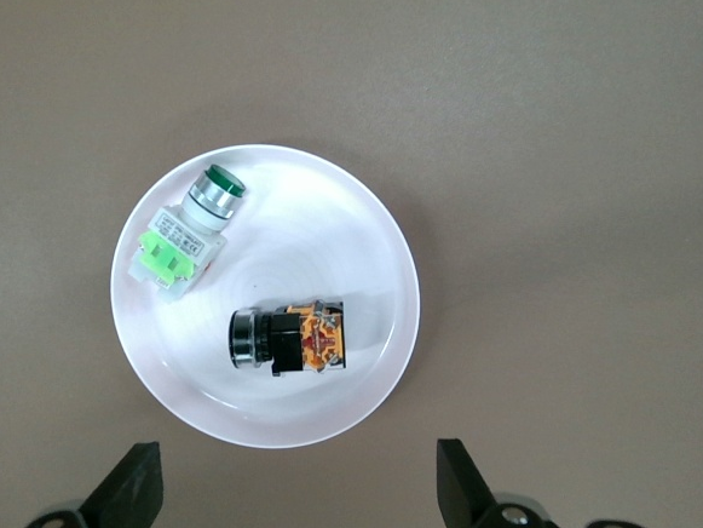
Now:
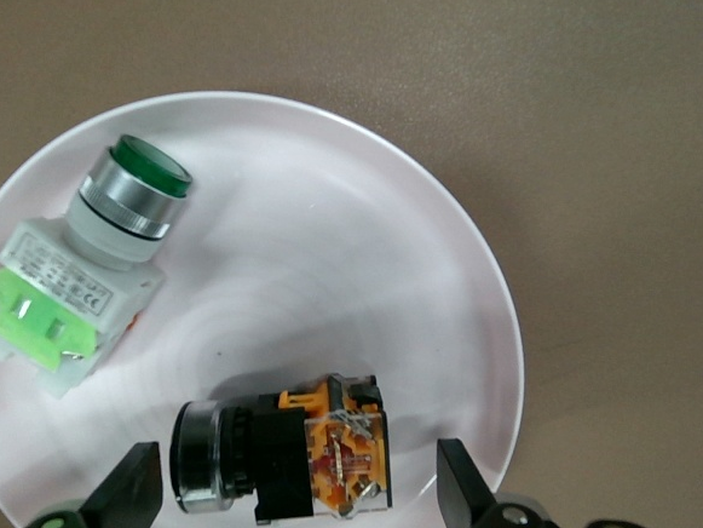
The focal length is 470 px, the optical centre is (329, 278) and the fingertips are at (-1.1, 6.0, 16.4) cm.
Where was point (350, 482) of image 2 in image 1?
[323, 353]
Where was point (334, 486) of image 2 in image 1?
[315, 355]
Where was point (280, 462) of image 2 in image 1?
[285, 338]
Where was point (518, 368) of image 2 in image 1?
[417, 292]
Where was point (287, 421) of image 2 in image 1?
[290, 318]
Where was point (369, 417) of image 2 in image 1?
[334, 316]
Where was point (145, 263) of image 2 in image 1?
[219, 232]
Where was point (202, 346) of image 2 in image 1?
[245, 282]
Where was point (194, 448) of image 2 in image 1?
[240, 332]
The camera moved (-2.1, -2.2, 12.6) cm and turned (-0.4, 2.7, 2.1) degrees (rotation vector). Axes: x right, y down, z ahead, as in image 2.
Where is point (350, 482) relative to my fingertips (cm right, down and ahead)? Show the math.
Same point in image 1: (323, 353)
Lens distortion: small
With the camera's turn undone = (323, 353) rotated by (0.4, -2.7, -2.1) degrees = (304, 350)
Shift in y = 350 - 482 = -132 px
Pixels from centre = 350 - 278 = 72 px
Depth = (focal length * move down - pixels from centre * move ahead) / shift = (470 * (-2.2) - 72 * 12.6) / (-132) = (-1034 - 907.2) / (-132) = -1941.2 / (-132) = 14.7 cm
Right of the camera = (x - centre x) * depth / focal length = (350 - 329) * 14.7 / 470 = 0.7 cm
Down from the camera = (y - centre y) * depth / focal length = (482 - 278) * 14.7 / 470 = 6.4 cm
Offset = (right, down, depth) - fingertips = (0.7, 6.4, 14.7) - (-1.1, 6.0, 16.4) = (1.8, 0.4, -1.7) cm
Between the fingers? yes
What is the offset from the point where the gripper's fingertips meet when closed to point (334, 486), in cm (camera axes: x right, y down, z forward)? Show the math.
Same point in image 1: (315, 355)
Lens distortion: small
With the camera's turn undone = (315, 355) rotated by (0.4, -2.7, -2.1) degrees = (296, 353)
Shift in y = 353 - 486 = -133 px
Pixels from centre = 353 - 278 = 75 px
Depth = (focal length * move down - pixels from centre * move ahead) / shift = (470 * (-2.2) - 75 * 12.6) / (-133) = (-1034 - 945) / (-133) = -1979 / (-133) = 14.9 cm
Right of the camera = (x - centre x) * depth / focal length = (334 - 329) * 14.9 / 470 = 0.2 cm
Down from the camera = (y - centre y) * depth / focal length = (486 - 278) * 14.9 / 470 = 6.6 cm
Offset = (right, down, depth) - fingertips = (0.2, 6.6, 14.9) - (-1.1, 6.0, 16.4) = (1.3, 0.6, -1.5) cm
Between the fingers? yes
